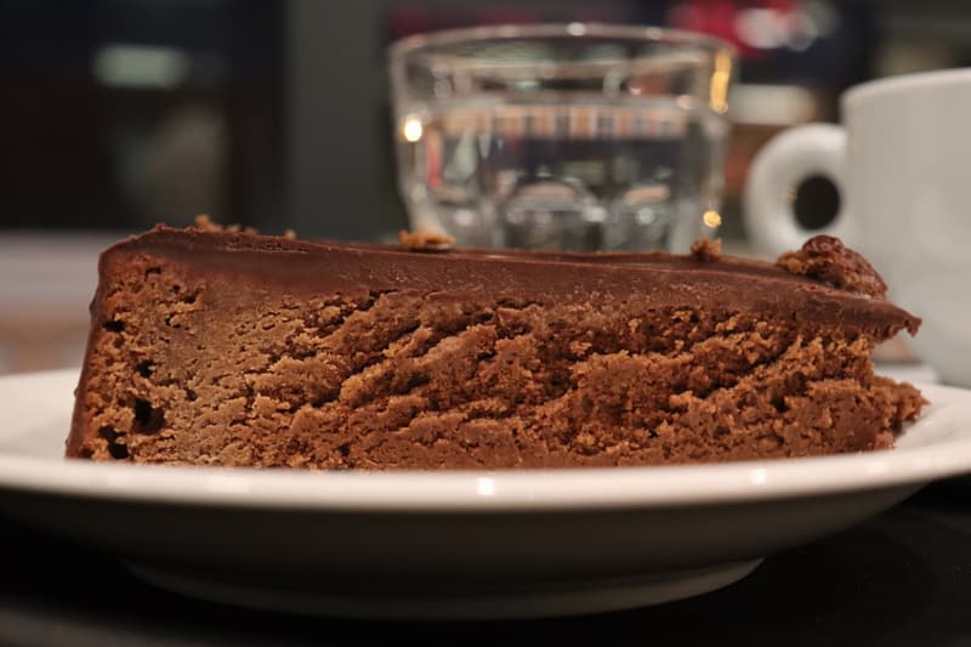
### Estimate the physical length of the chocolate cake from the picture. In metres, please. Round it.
My estimate is 0.12 m.

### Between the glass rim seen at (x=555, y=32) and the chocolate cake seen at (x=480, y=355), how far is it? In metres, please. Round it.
Roughly 0.14 m.

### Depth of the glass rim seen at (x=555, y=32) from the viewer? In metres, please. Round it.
That's 0.36 m.

